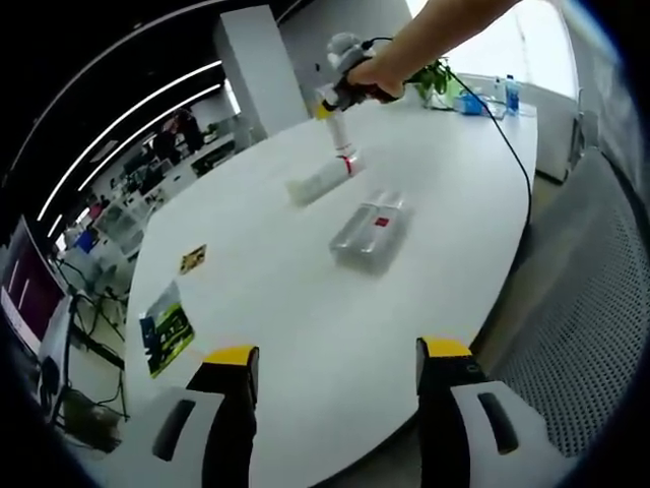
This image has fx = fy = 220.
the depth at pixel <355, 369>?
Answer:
16.1 cm
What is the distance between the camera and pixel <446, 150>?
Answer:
40.4 cm
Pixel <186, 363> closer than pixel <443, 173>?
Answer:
Yes
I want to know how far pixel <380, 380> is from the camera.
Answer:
14.7 cm
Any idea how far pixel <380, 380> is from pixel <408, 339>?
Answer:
4.4 cm
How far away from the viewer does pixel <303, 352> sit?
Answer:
18.5 cm
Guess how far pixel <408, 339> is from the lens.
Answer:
16.7 cm
